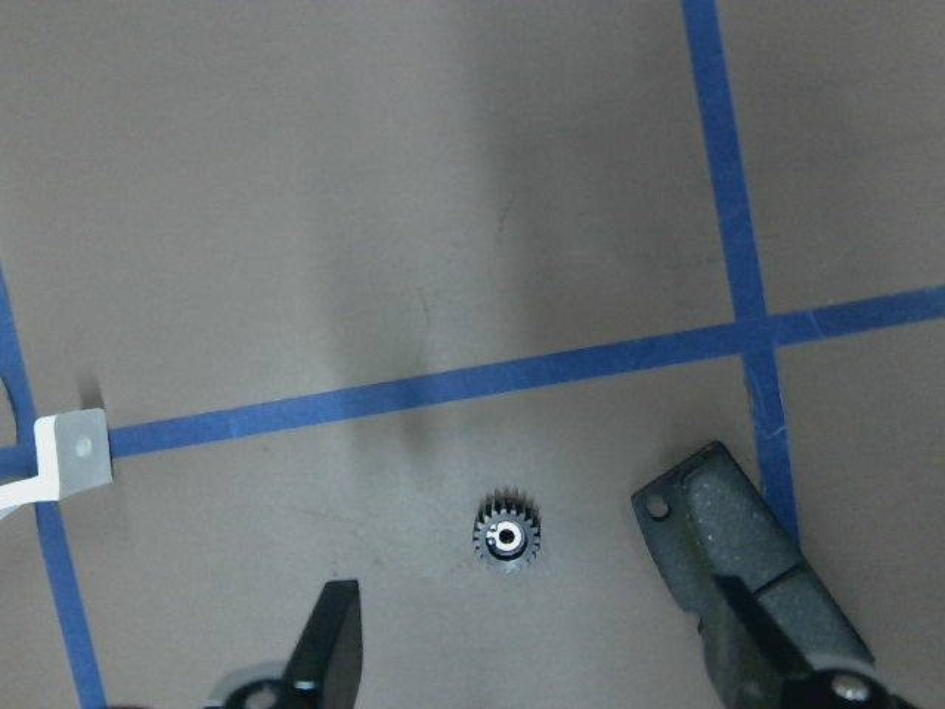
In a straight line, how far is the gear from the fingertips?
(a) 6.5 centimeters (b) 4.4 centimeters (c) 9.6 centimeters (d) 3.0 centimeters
(a) 6.5 centimeters
